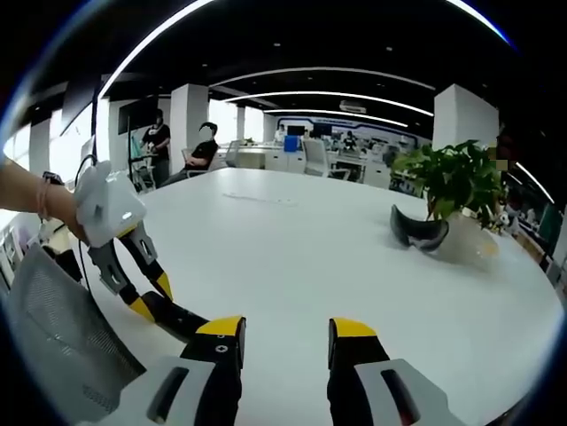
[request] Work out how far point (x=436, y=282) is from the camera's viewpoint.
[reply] 0.279 m.
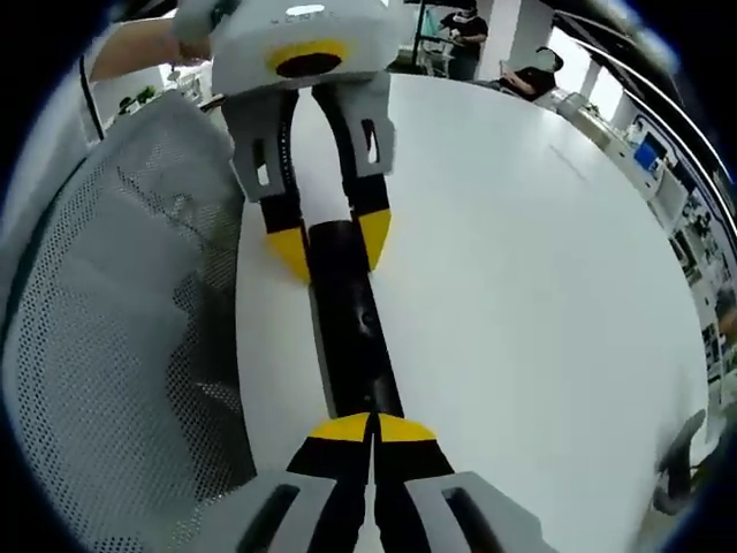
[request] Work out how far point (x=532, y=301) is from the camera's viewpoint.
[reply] 0.174 m.
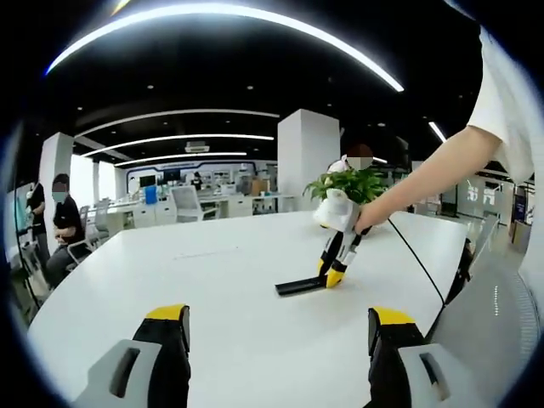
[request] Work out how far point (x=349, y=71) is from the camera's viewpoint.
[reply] 1.673 m.
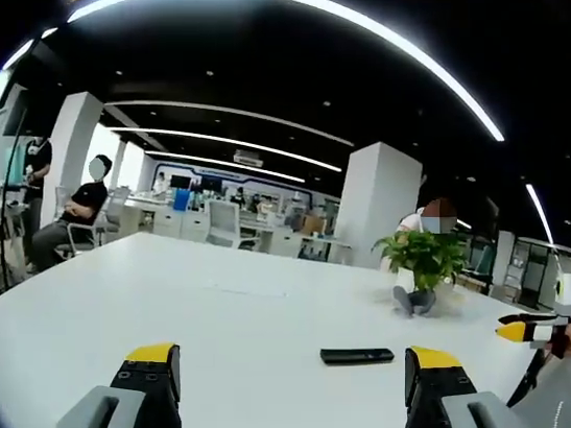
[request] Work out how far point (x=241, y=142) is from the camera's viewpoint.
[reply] 4.668 m.
